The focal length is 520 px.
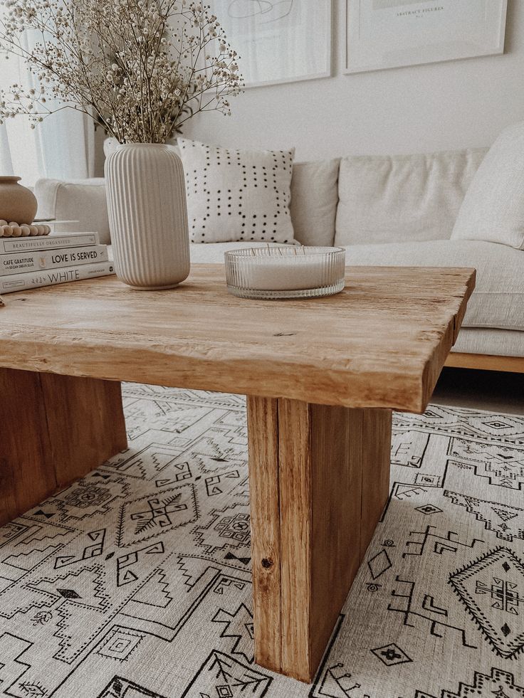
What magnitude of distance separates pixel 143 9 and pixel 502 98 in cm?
201

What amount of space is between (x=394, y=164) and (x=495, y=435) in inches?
53.5

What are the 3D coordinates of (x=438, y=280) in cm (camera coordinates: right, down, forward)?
(32, -12, 94)

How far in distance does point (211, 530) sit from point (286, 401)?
49 cm

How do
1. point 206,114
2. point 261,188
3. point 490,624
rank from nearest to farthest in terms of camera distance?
point 490,624 < point 261,188 < point 206,114

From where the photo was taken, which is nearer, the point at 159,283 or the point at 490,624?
the point at 490,624

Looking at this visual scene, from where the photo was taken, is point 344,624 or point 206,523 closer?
point 344,624

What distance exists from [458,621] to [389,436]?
35 centimetres

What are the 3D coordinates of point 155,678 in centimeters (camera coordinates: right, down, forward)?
(-13, 42, 66)

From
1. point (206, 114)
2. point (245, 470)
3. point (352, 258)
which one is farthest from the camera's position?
point (206, 114)

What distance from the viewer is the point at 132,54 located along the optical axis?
0.83 m

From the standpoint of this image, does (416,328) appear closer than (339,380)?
No

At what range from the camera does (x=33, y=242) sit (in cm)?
102

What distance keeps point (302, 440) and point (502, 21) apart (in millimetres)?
2386

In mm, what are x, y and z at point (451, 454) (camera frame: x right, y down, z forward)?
(458, 255, 1260)

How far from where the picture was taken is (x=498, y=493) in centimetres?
108

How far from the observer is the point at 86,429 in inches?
47.4

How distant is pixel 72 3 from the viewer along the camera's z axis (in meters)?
0.84

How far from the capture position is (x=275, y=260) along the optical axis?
0.79 meters

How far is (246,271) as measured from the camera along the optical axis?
802mm

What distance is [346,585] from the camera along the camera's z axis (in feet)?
2.58

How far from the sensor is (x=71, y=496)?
1115 millimetres

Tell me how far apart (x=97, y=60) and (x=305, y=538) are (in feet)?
2.62
